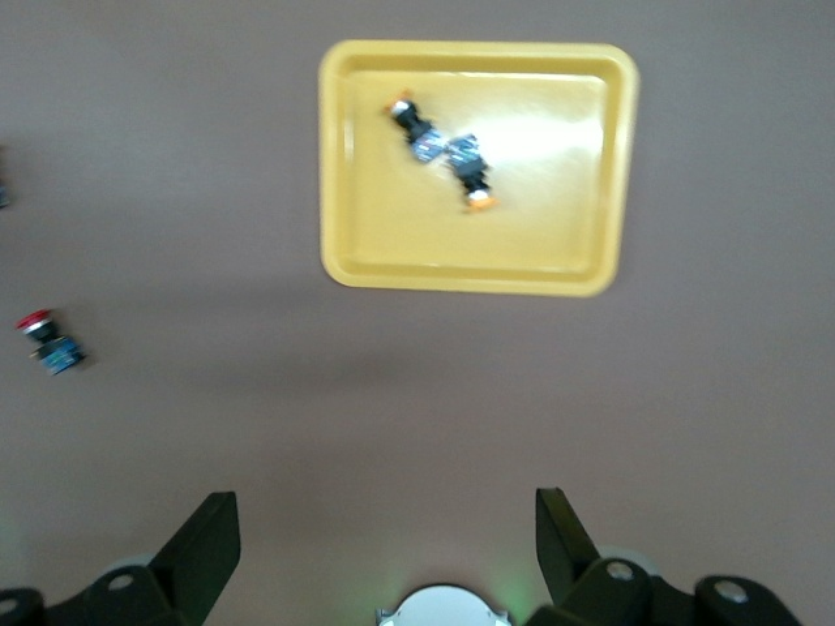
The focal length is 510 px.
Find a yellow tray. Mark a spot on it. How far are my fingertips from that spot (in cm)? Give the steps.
Where the fingertips would meet: pixel (387, 498), depth ≈ 16.4 cm
Yellow tray: pixel (546, 107), depth ≈ 55.4 cm
Forward = object depth - fingertip depth = 55.4 - 16.4 = 39.0 cm
Right of the fingertips ≈ 14.9 cm
Down from the fingertips ≈ -28.9 cm
Straight-line distance = √(forward² + right² + down²) = √(39.0² + 14.9² + (-28.9)²) = 50.8 cm
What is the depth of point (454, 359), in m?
0.63
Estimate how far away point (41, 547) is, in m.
0.72
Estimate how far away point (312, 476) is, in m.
0.67
